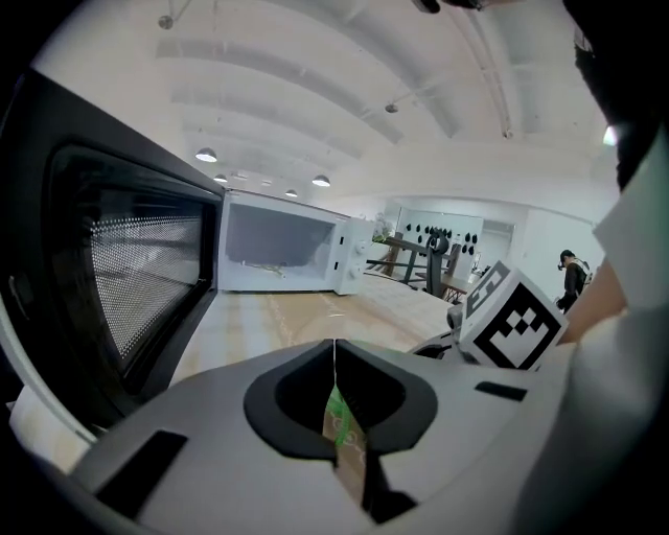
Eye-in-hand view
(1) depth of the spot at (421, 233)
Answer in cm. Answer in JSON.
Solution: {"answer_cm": 494.1}
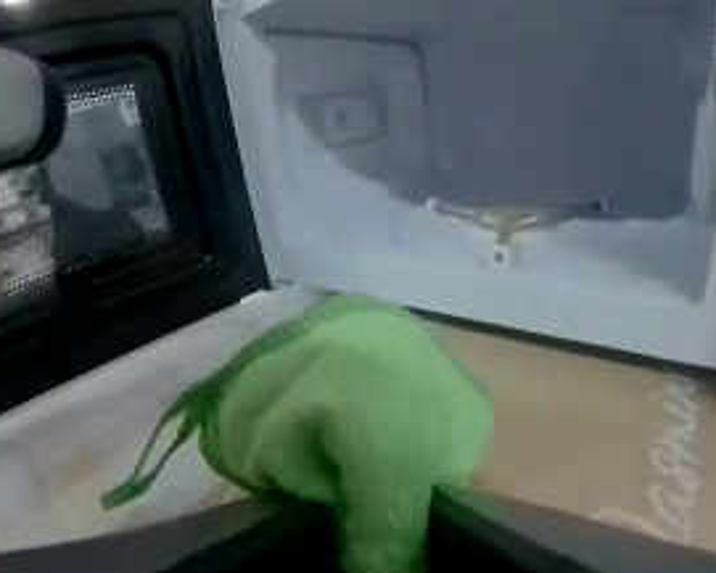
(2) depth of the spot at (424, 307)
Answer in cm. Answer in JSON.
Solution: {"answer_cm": 26.8}
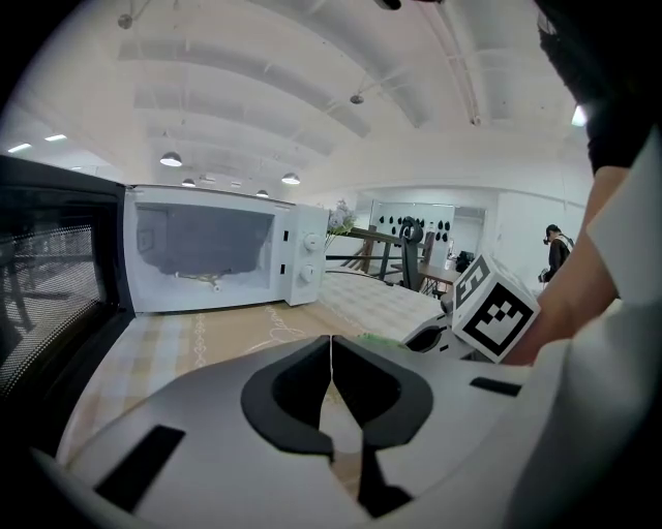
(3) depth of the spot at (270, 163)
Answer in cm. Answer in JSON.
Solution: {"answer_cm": 473.8}
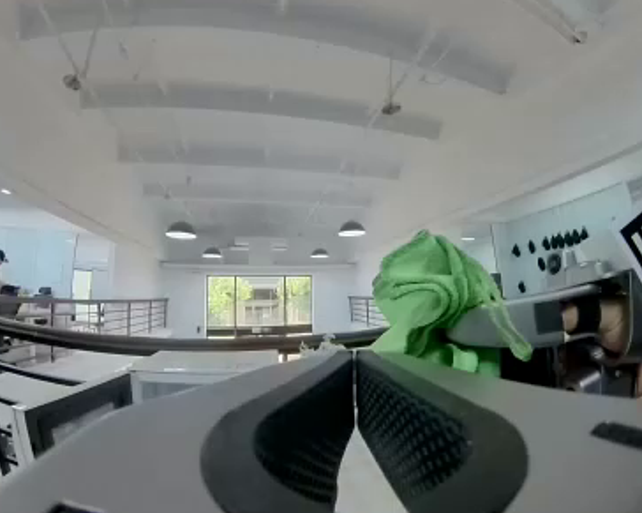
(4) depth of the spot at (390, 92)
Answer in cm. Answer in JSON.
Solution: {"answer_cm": 282.9}
